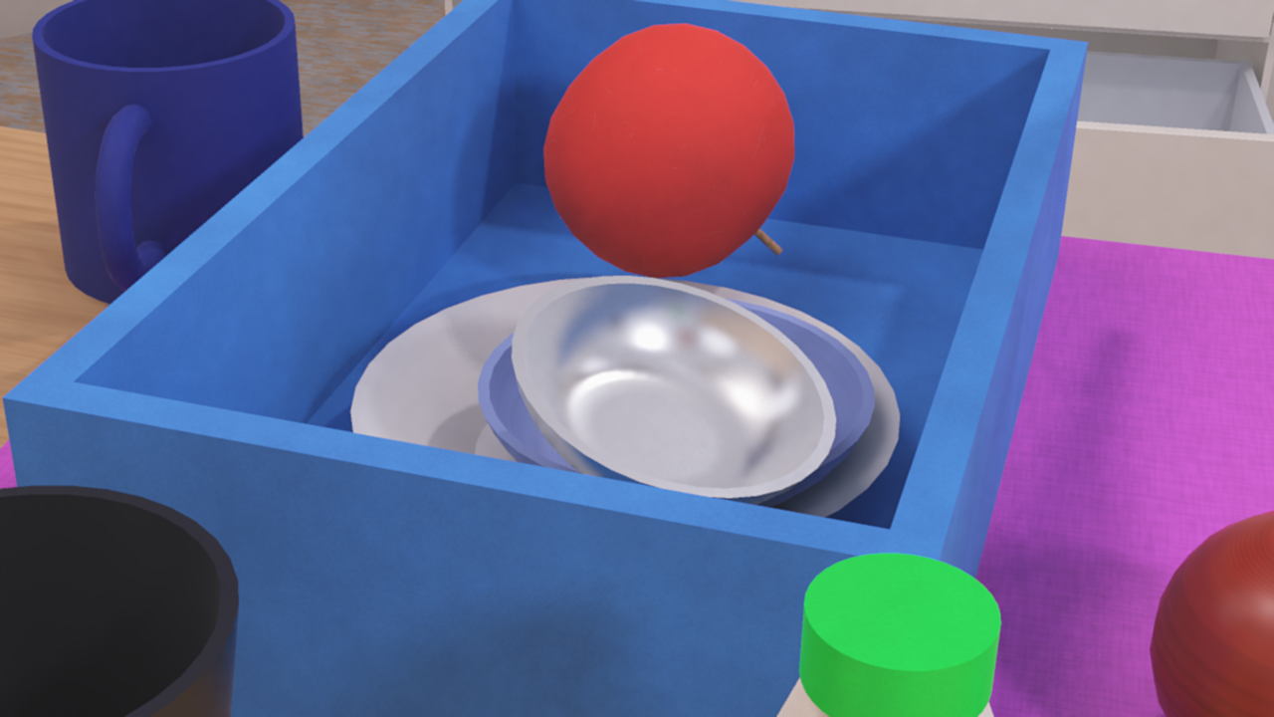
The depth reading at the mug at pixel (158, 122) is 22.7 inches.
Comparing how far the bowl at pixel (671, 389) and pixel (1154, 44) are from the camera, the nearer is the bowl at pixel (671, 389).
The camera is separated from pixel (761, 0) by 65.6 inches.
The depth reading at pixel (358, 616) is 16.4 inches.
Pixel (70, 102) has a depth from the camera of 22.9 inches.
